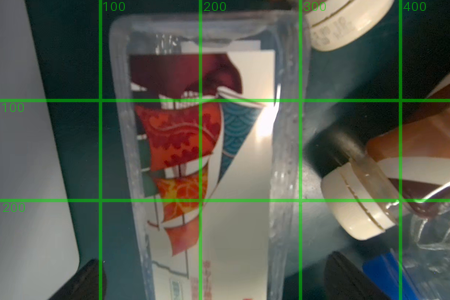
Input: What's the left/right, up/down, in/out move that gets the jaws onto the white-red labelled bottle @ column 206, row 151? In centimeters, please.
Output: Go 0.0 centimeters to the left, 4.7 centimeters up and 0.2 centimeters forward.
